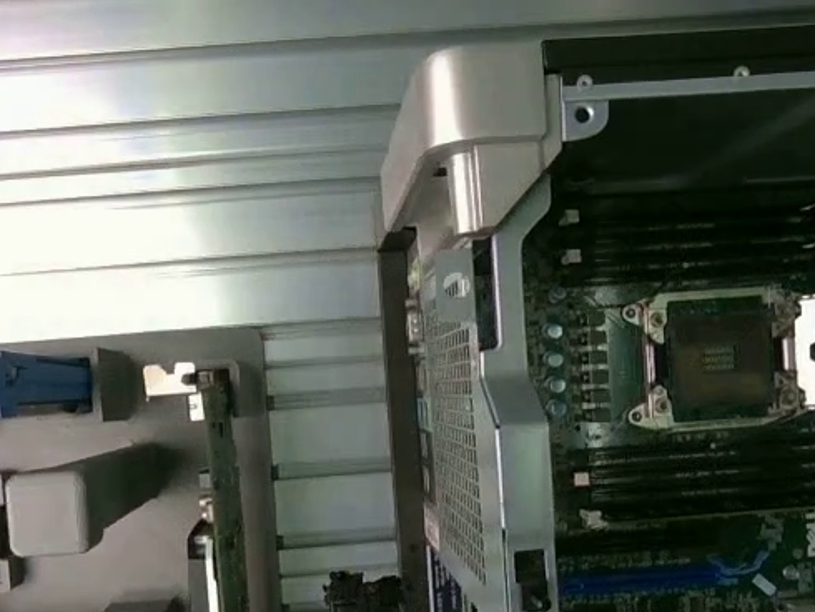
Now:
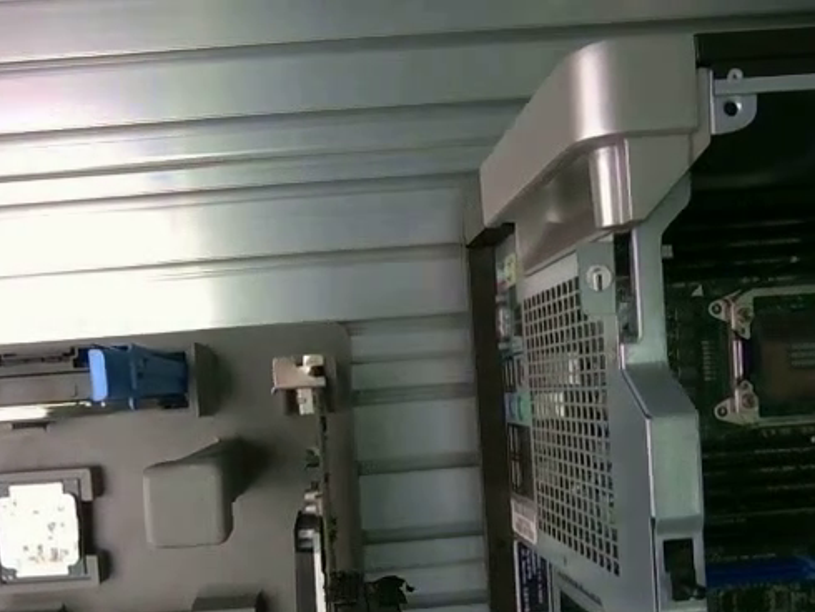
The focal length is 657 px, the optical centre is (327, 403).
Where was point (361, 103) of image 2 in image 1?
[276, 107]
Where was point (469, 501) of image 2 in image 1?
[385, 506]
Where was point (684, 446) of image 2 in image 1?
[534, 456]
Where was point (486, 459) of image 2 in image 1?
[398, 465]
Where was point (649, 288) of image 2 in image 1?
[510, 295]
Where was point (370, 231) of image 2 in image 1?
[284, 236]
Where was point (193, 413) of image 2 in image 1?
[97, 418]
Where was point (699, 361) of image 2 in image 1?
[614, 366]
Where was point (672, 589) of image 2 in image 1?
[522, 600]
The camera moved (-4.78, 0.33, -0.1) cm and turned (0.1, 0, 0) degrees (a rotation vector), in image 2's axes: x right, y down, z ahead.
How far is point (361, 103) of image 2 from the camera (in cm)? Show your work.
In image 1: (276, 107)
Lens distortion: small
Corrected for the turn = (276, 107) rotated by (-0.1, 0, 0) degrees = (276, 108)
Parallax in x = 276 − 361 = -85 px
Pixels from centre = 276 − 327 = -51 px
Depth = (focal length × move right − pixels from centre × move ahead) / parallax = (657 × (-4.78) − (-51) × (-0.1)) / (-85) = (-3140.46 − 5.1) / (-85) = -3145.56 / (-85) = 37.0 cm
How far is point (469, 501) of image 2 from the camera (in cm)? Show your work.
In image 1: (385, 506)
Lens distortion: small
Corrected for the turn = (385, 506) rotated by (-0.1, 0, 0) degrees = (385, 507)
Parallax in x = 385 − 469 = -84 px
Pixels from centre = 385 − 327 = 58 px
Depth = (focal length × move right − pixels from centre × move ahead) / parallax = (657 × (-4.78) − 58 × (-0.1)) / (-84) = (-3140.46 − (-5.8)) / (-84) = -3134.66 / (-84) = 37.3 cm
